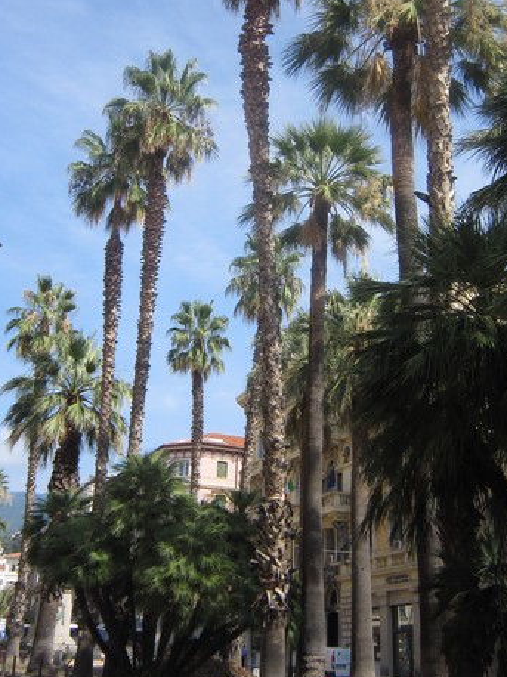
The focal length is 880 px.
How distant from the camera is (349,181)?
24.8 metres

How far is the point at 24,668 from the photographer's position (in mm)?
42375

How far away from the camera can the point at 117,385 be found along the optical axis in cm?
3881

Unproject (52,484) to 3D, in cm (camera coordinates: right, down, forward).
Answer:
(-727, 524, 3253)

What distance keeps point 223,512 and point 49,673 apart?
17249mm

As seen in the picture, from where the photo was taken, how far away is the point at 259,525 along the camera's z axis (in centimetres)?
1817

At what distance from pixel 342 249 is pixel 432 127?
14.1 m

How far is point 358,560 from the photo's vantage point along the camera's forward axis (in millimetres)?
28644

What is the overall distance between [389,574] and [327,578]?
5.71m

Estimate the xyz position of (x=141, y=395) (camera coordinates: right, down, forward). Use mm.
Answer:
(-3567, 1785, 28306)

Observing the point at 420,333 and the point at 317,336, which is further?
the point at 317,336

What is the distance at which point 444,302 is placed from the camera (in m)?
10.6

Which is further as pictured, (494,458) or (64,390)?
(64,390)

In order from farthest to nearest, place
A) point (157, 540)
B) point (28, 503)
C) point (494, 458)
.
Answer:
point (28, 503) > point (157, 540) > point (494, 458)

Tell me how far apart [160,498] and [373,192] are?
10098 millimetres

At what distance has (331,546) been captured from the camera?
50251 millimetres

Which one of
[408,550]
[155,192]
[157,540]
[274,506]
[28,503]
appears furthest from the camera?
[28,503]

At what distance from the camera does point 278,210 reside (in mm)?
26199

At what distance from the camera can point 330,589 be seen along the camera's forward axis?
49807mm

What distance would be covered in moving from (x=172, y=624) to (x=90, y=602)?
4.56m

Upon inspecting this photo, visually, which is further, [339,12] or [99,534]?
[99,534]

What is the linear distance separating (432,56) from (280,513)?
928 centimetres

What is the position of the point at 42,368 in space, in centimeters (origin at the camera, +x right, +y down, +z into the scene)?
(-836, 117, 3524)
